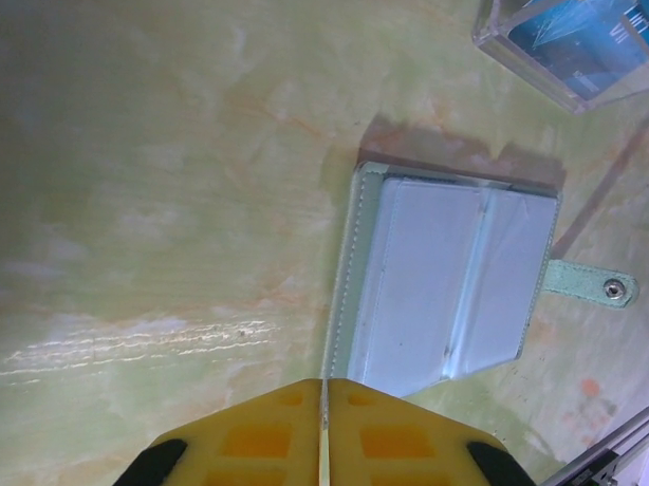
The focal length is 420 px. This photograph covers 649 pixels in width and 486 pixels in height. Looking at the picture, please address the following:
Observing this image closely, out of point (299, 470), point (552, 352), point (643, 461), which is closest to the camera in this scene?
point (299, 470)

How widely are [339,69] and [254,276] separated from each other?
0.236 feet

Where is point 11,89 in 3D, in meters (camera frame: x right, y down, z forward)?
(-0.066, -0.032, 0.086)

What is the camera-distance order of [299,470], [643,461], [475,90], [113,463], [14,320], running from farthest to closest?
[643,461] → [475,90] → [113,463] → [14,320] → [299,470]

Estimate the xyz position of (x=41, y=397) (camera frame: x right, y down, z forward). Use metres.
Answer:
(-0.073, 0.040, 0.105)

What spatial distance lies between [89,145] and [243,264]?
0.178ft

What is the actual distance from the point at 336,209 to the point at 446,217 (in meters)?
0.051

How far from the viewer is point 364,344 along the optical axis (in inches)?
6.35

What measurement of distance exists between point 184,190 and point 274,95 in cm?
3.8

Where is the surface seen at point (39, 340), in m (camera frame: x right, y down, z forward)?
(-0.071, 0.024, 0.101)

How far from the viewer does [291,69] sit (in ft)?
0.404

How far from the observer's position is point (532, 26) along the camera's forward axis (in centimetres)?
16.2

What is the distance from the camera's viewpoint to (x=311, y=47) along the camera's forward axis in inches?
4.92

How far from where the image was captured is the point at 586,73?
19.5 cm

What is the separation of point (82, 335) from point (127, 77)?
0.217 ft

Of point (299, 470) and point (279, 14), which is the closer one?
point (299, 470)

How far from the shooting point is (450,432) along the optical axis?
0.067 meters

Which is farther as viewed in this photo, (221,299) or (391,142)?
(391,142)

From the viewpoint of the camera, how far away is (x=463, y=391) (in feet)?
0.779

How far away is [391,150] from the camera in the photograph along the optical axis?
0.156m

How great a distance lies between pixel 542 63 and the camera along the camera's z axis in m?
0.183

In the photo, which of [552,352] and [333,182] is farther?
[552,352]
